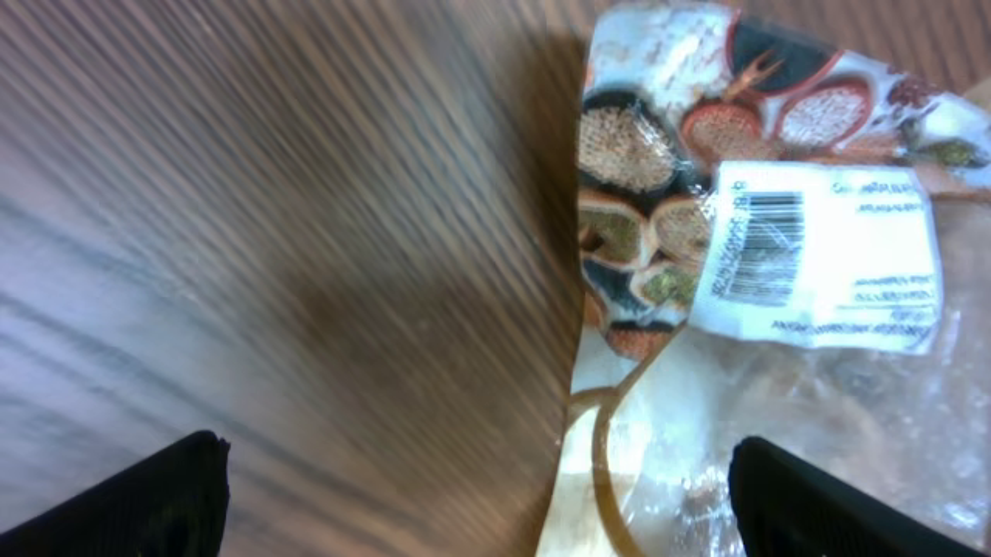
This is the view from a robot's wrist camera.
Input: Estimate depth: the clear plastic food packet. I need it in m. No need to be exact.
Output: It's 0.10 metres away.
